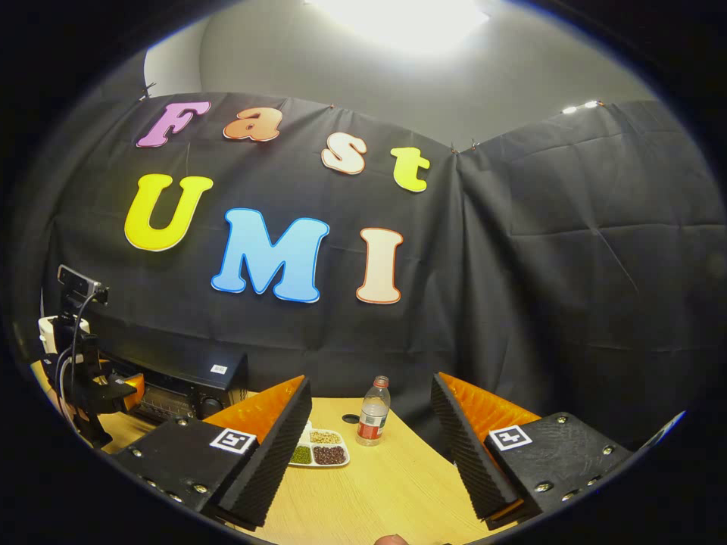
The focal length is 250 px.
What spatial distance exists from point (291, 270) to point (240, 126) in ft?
2.291

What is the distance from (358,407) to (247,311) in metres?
0.462

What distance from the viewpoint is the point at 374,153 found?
92.8 centimetres

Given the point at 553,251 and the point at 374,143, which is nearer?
the point at 553,251

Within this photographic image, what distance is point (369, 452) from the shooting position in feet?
1.295

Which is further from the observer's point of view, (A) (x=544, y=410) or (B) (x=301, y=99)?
(B) (x=301, y=99)

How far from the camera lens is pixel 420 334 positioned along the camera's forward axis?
0.864 metres

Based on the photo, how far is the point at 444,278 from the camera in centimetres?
92.6

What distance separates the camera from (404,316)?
0.850 meters

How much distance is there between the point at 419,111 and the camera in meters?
1.147

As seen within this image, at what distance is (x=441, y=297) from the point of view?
91.0 cm

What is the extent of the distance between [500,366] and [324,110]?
4.593 ft

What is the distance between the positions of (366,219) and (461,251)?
1.426 feet

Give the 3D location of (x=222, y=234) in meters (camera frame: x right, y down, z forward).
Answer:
(-0.437, -0.136, 0.659)

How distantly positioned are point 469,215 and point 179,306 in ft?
3.845

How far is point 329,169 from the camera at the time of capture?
2.727 feet

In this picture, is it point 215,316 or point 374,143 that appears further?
point 374,143

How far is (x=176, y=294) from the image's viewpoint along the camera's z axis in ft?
1.894

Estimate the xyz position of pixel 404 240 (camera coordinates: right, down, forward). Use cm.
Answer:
(15.2, -13.8, 90.5)

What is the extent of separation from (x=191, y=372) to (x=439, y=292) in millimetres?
853

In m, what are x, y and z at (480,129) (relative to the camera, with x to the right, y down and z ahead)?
(0.783, -1.107, 1.249)
